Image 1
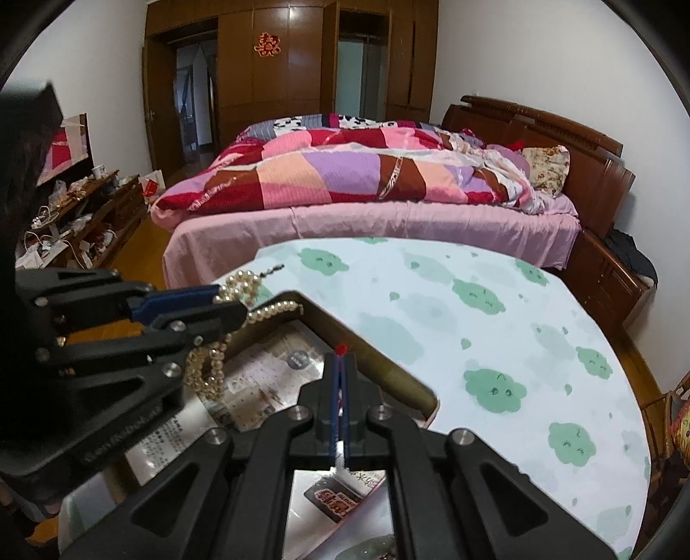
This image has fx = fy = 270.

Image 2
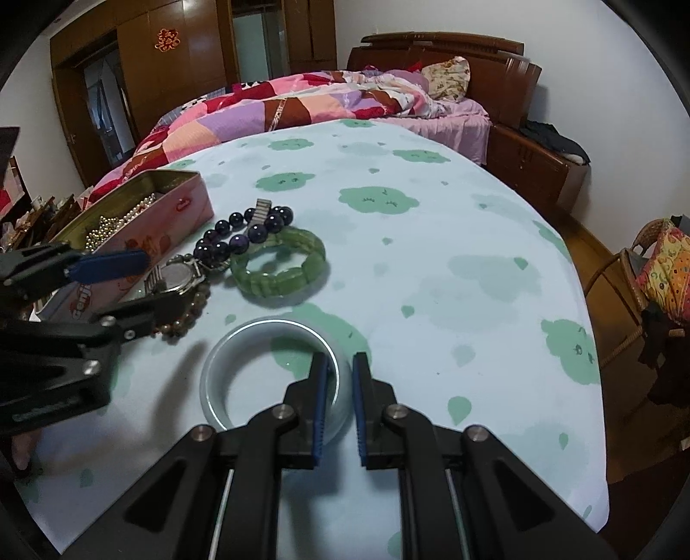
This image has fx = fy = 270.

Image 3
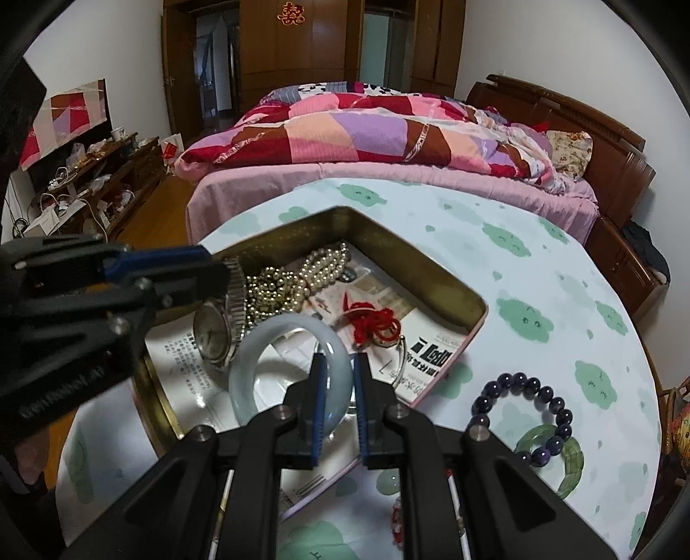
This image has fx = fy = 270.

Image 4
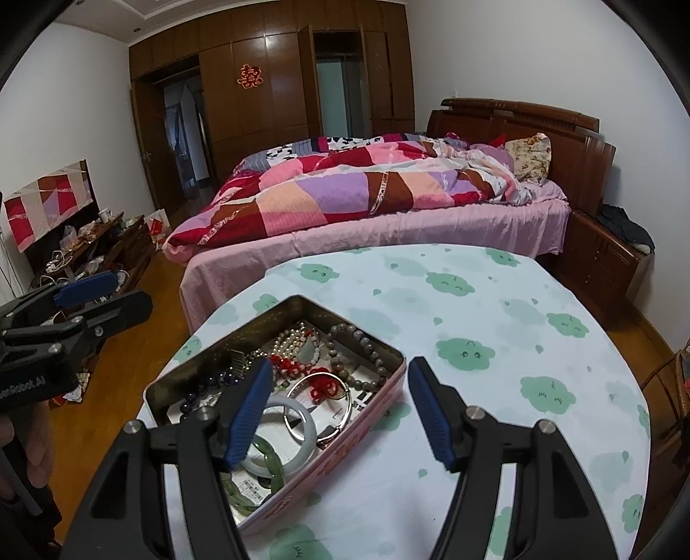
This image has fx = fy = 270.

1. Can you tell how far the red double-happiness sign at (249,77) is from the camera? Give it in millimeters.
The image puts the red double-happiness sign at (249,77) at a depth of 2139 mm.
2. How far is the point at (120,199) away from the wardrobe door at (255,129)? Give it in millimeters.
The estimated distance from the wardrobe door at (255,129) to the point at (120,199) is 1724 mm.
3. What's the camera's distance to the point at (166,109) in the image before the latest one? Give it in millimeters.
Measured from the camera, the point at (166,109) in the image before the latest one is 2018 mm away.
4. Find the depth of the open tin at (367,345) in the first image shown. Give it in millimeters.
The depth of the open tin at (367,345) in the first image shown is 177 mm.
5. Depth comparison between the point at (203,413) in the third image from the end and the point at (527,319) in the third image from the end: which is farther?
Of the point at (203,413) in the third image from the end and the point at (527,319) in the third image from the end, the more distant from the viewpoint is the point at (527,319) in the third image from the end.
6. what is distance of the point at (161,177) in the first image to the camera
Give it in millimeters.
The range from the camera to the point at (161,177) in the first image is 2205 mm.
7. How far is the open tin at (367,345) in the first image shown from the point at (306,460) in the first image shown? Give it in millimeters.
The distance of the open tin at (367,345) in the first image shown from the point at (306,460) in the first image shown is about 116 mm.
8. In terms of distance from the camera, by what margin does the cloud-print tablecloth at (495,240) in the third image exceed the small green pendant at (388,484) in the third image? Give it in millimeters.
Relative to the small green pendant at (388,484) in the third image, the cloud-print tablecloth at (495,240) in the third image is further back by 149 mm.
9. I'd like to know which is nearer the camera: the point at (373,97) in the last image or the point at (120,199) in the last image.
Comparing the point at (373,97) in the last image and the point at (120,199) in the last image, the smaller distance from the camera belongs to the point at (120,199) in the last image.
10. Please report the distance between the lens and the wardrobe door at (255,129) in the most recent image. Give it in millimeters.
The range from the camera to the wardrobe door at (255,129) in the most recent image is 2579 mm.
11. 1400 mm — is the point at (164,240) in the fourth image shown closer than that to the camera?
No.
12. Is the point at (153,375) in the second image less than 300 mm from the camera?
Yes.
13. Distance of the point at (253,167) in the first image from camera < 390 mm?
No.
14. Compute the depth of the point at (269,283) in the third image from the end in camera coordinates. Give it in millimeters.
The estimated depth of the point at (269,283) in the third image from the end from the camera is 148 mm.
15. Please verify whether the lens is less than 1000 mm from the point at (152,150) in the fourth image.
No.
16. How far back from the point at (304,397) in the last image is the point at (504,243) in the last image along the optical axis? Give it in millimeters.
How much farther the point at (504,243) in the last image is than the point at (304,397) in the last image from the camera: 753 mm.
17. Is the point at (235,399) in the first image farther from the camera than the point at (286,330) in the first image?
No.
